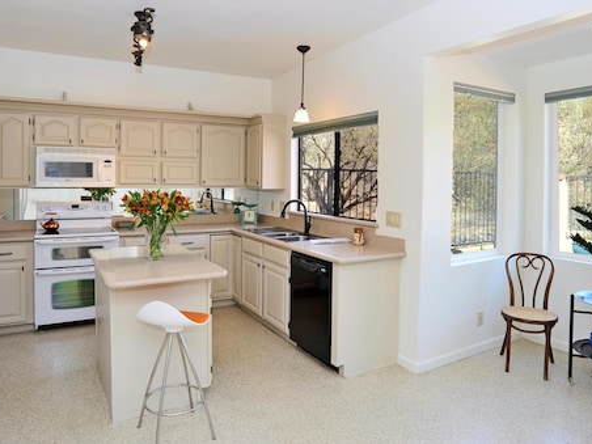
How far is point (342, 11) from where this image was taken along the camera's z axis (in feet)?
10.8

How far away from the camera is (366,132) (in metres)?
4.09

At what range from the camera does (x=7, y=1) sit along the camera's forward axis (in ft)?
10.5

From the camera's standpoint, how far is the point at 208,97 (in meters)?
5.24

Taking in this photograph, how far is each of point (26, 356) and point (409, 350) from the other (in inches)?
115

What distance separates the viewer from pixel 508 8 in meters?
2.68

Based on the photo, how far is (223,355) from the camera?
11.9 ft

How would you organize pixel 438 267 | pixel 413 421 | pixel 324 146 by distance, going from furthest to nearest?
pixel 324 146, pixel 438 267, pixel 413 421

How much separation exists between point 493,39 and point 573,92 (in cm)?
126

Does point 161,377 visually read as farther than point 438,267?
No

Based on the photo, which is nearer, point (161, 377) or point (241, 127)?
point (161, 377)

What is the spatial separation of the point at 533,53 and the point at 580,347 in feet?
7.19

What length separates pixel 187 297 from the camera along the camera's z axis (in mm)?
2826

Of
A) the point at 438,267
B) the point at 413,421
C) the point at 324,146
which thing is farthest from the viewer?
the point at 324,146

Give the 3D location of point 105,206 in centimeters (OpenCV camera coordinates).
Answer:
(-190, -16, 459)

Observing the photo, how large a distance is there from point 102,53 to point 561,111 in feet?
13.7

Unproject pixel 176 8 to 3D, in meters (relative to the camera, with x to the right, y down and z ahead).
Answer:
(-0.85, -1.51, 3.27)

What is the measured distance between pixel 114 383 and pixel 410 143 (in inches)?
97.9

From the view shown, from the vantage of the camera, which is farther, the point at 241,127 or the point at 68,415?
the point at 241,127

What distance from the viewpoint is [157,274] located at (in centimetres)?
263

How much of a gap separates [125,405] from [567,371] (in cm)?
303

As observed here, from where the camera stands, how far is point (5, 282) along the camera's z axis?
4012mm

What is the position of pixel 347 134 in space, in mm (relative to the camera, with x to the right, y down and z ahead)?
(481, -818, 4308)
